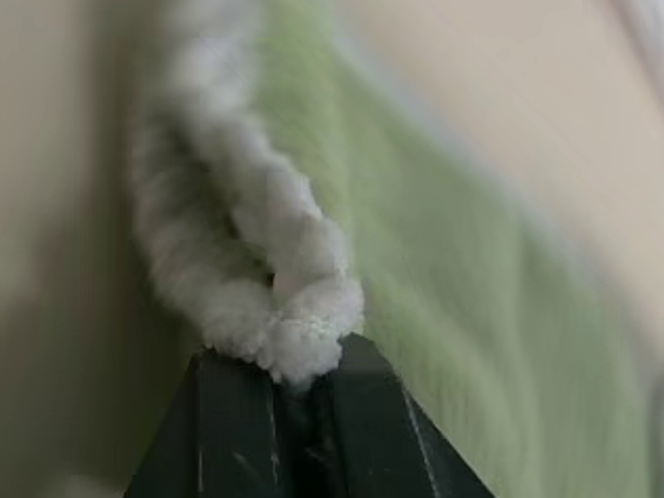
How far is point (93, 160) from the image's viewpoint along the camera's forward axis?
10.1 centimetres

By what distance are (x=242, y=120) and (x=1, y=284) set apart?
0.035m

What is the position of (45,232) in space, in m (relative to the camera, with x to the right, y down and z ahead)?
(-0.034, -0.002, 0.093)

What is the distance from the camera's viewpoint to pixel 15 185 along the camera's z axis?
9.3 centimetres

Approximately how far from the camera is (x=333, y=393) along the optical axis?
0.244 ft

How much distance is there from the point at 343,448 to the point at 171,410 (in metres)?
0.016

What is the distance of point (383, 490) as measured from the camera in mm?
67

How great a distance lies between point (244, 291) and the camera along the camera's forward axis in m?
0.085

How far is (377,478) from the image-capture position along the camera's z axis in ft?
0.221

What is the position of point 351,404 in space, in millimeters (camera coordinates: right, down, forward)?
(2, 14, 74)

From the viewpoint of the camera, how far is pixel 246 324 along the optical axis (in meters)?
0.079

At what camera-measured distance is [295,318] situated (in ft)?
0.260

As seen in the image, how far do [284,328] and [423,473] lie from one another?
0.061ft

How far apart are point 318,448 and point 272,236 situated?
0.98 inches

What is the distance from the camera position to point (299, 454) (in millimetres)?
75

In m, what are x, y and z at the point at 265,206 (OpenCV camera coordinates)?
(-0.008, -0.005, 0.092)
